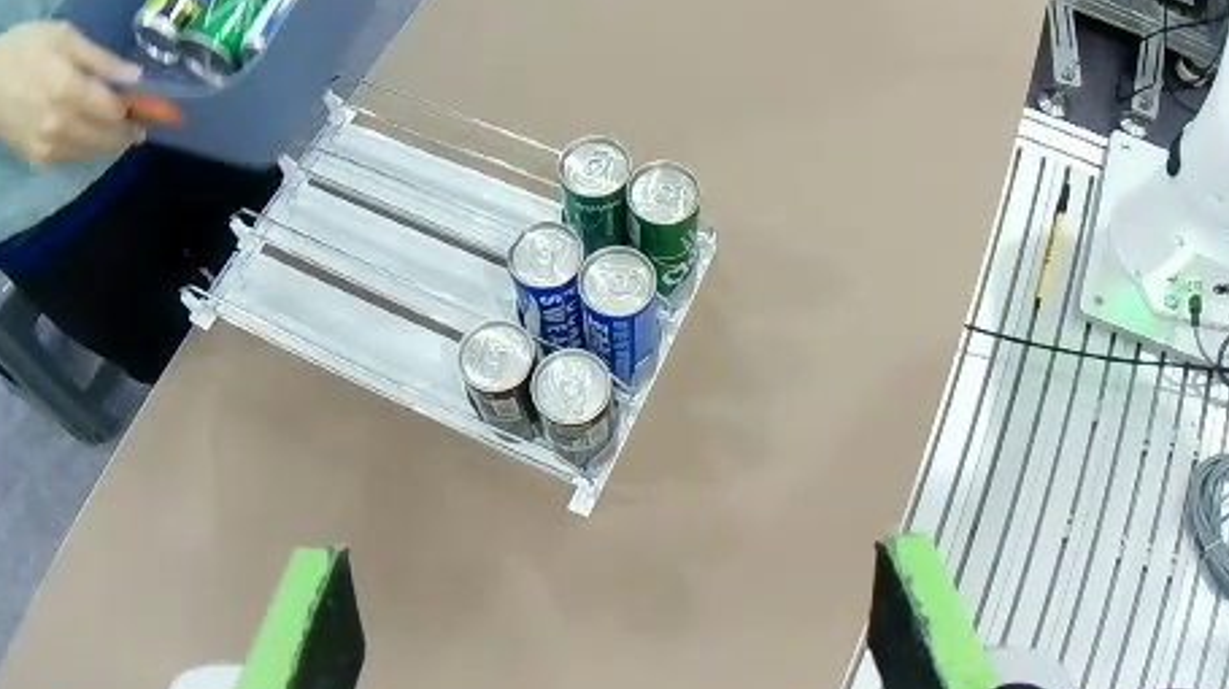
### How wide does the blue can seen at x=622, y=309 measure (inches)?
2.0 in.

